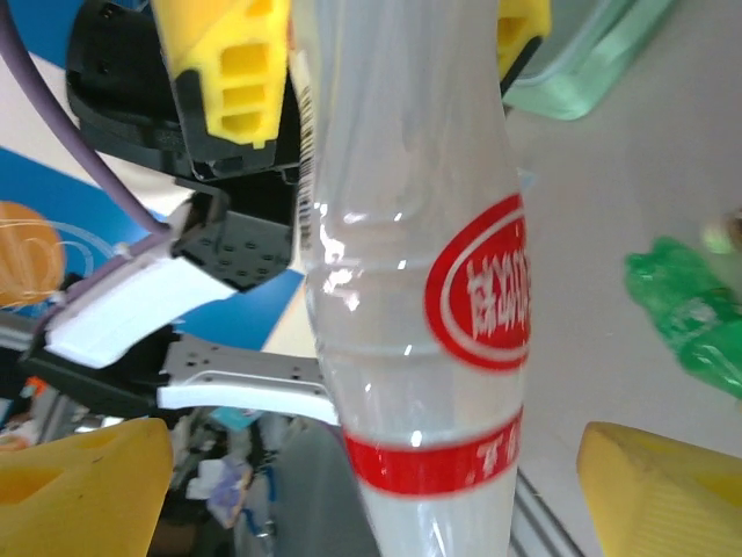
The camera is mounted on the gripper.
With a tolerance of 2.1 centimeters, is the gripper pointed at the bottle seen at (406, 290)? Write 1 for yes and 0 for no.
0
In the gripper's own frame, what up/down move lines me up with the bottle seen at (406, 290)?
up: 3.2 centimeters
